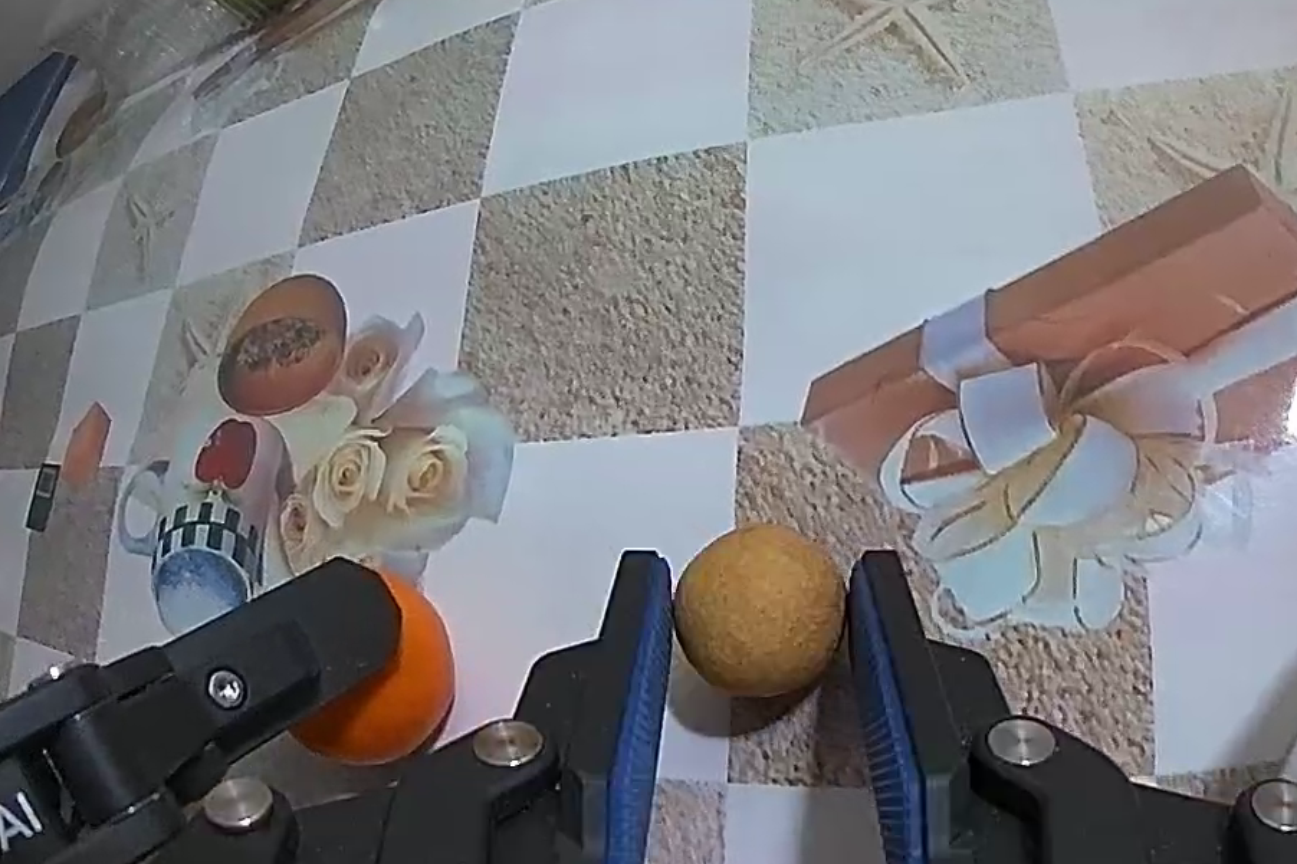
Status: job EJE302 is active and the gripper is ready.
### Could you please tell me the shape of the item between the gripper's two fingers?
Round, like a ball

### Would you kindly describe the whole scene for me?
A black gripper with blue-lined fingers is positioned around a round tan item on a patterned surface. A bright orange item sits to the left, partly hidden by another black mechanical part. The surface has a checkered design of white and sandy squares, printed with roses, a mug and a ribboned box.

### For the small round tan fruit at pixel column 758, row 611, is its width over 1 cm?
yes

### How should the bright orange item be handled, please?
Grip it gently around its sides so that it doesn't get squashed or roll away.

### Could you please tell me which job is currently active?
Job EJE302

